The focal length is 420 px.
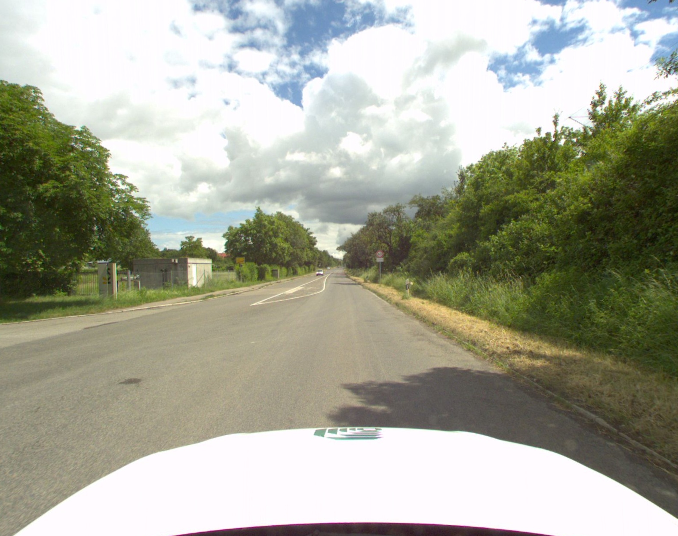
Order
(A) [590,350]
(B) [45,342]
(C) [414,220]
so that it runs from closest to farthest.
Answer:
(A) [590,350], (B) [45,342], (C) [414,220]

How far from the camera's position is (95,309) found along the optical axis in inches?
729

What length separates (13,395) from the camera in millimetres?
5325

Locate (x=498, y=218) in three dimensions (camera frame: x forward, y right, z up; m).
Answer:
(19.69, 7.57, 2.30)

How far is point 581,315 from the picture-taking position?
8231 millimetres

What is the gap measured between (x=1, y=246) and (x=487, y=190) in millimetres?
20863

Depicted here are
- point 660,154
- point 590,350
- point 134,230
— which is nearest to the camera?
point 590,350

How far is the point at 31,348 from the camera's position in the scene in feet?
30.4

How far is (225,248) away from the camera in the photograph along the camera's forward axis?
57696 millimetres

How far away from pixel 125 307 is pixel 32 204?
603 centimetres

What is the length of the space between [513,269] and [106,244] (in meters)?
17.4

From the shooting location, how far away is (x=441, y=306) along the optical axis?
52.1 feet

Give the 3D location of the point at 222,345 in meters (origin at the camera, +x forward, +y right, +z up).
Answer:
(8.66, -2.40, -1.58)

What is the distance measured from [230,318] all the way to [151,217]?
9.13 meters

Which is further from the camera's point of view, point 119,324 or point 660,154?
point 119,324

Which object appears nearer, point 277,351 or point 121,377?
point 121,377

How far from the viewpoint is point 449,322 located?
34.1ft

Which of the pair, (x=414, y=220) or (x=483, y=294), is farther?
(x=414, y=220)

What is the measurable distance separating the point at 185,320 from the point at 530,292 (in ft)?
34.2

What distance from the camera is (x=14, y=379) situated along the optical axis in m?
6.39

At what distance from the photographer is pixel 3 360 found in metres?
8.01

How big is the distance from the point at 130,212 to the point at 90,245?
216 cm

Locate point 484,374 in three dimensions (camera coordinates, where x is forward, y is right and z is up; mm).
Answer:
(6011, 2115, -1518)
